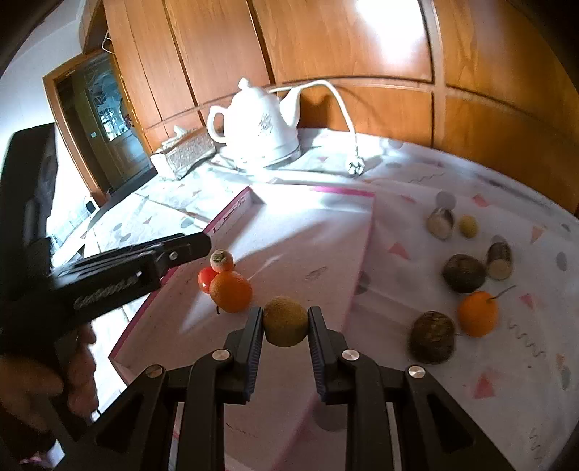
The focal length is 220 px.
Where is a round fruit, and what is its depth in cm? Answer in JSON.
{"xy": [230, 290], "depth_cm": 18.2}
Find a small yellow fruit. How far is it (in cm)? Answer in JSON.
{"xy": [284, 314], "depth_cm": 10.6}
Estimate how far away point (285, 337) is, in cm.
10.3
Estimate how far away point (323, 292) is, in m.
0.199
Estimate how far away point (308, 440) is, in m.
0.114
